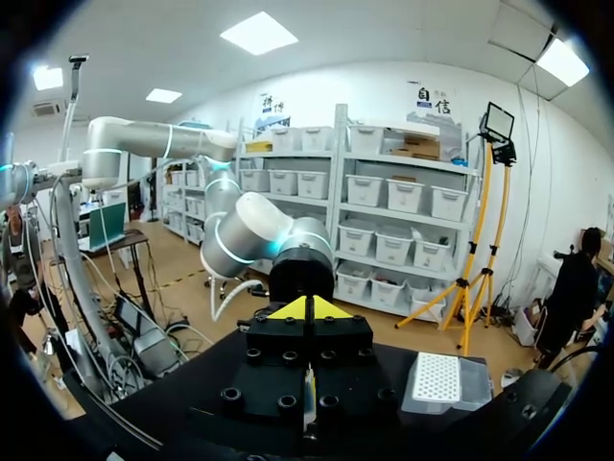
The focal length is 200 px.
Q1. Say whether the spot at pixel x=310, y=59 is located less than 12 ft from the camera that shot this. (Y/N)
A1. Y

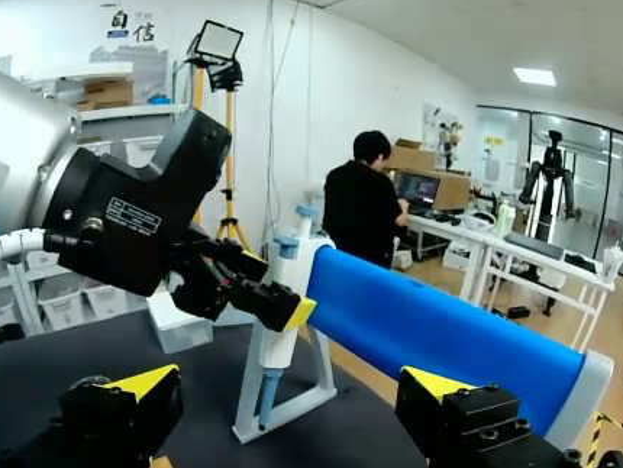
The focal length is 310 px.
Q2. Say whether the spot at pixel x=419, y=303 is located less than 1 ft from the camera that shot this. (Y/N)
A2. Y

